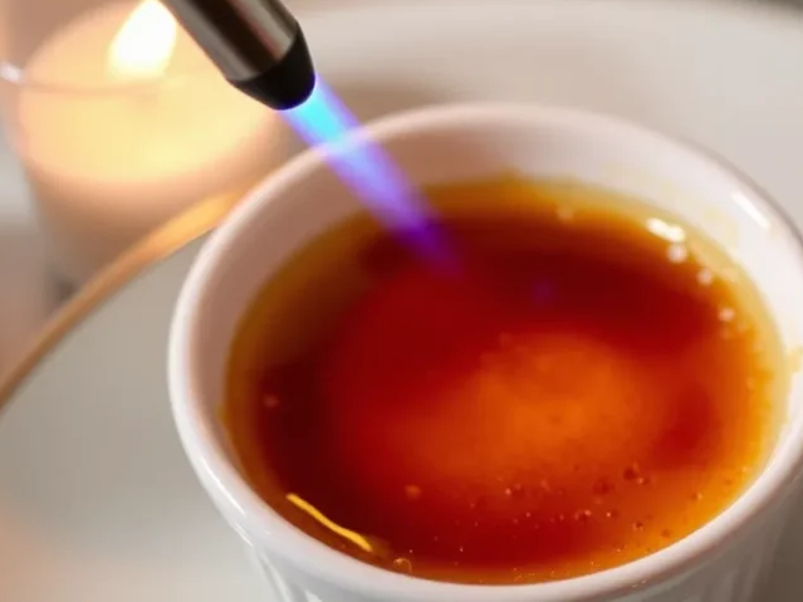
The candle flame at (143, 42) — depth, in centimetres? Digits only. 41.1
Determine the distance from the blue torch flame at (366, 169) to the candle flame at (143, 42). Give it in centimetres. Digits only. 7.4
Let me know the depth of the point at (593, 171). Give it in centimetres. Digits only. 35.5
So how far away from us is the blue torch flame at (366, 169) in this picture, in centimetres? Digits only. 35.3
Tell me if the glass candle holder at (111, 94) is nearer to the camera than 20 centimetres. No.
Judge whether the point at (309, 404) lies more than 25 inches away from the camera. No.
